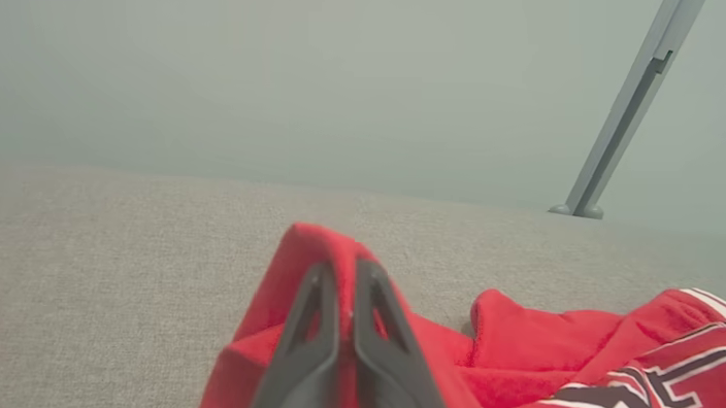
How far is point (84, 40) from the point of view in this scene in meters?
0.56

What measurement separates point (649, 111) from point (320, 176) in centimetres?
51.4

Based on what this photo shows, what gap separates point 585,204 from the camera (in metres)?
0.85

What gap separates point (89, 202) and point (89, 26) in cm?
33.3

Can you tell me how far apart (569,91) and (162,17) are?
1.803 ft

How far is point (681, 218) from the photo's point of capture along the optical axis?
3.014ft

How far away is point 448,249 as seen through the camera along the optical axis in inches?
13.90

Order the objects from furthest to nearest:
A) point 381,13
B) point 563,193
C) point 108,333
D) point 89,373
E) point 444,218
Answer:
1. point 563,193
2. point 381,13
3. point 444,218
4. point 108,333
5. point 89,373

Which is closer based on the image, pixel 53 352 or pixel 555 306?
pixel 53 352

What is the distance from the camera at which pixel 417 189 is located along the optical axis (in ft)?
2.51

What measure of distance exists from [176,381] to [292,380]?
0.504ft

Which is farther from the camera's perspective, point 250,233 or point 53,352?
point 250,233

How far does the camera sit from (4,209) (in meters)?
0.28

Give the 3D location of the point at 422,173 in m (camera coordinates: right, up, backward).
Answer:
(0.086, 0.043, -0.755)

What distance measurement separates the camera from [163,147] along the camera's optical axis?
642 millimetres

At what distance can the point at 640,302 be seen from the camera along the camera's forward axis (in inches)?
13.72

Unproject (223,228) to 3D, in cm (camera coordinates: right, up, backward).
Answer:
(-8.6, -1.6, -31.6)

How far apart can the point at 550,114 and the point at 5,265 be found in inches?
27.44

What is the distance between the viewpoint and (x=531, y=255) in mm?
373

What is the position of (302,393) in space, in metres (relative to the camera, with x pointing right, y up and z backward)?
(-0.008, -0.026, -0.070)

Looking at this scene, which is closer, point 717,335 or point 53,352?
point 53,352

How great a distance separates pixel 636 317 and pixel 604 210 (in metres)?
0.64

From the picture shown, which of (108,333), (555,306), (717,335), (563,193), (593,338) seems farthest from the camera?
(563,193)
